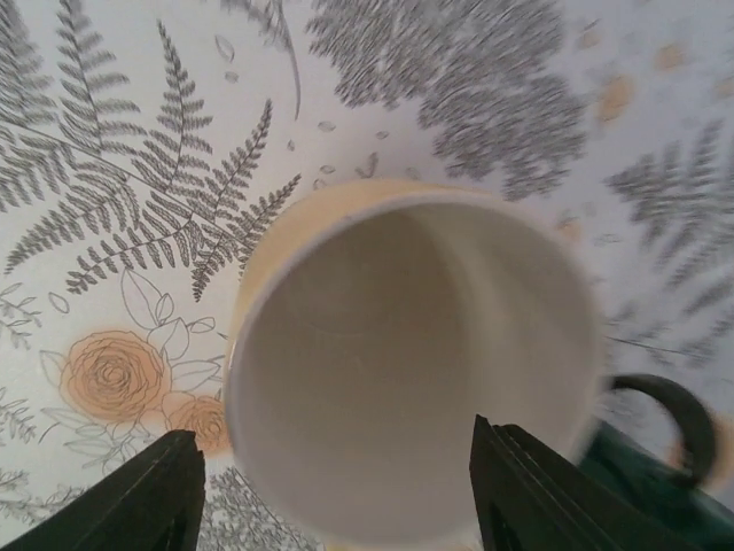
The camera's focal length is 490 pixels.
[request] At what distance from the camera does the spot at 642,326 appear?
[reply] 23.6 cm.
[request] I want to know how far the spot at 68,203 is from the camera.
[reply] 16.8 cm.
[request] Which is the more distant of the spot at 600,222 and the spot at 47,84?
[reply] The spot at 600,222.
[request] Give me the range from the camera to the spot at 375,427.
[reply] 14.9 cm.
